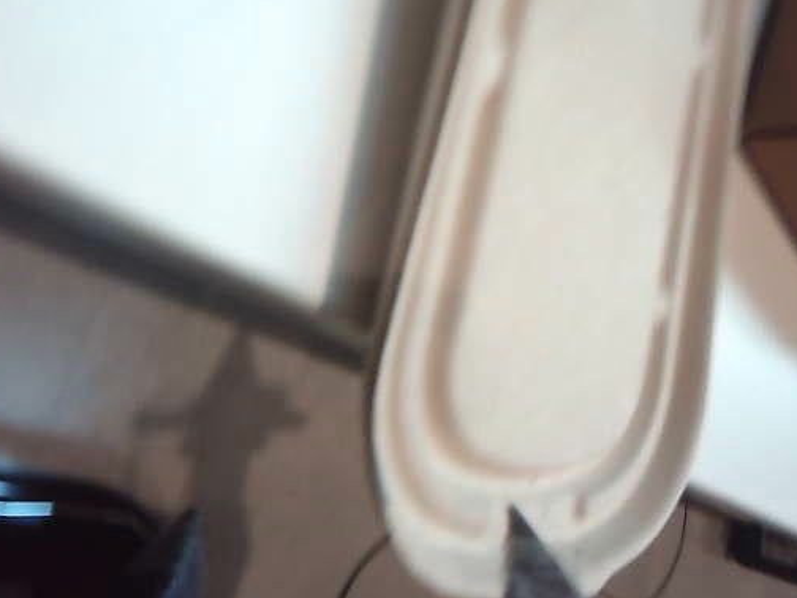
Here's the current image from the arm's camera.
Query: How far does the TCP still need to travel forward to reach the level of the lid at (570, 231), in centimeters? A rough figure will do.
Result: About 8 centimeters.
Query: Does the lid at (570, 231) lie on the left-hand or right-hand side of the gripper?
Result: Right, no doubt.
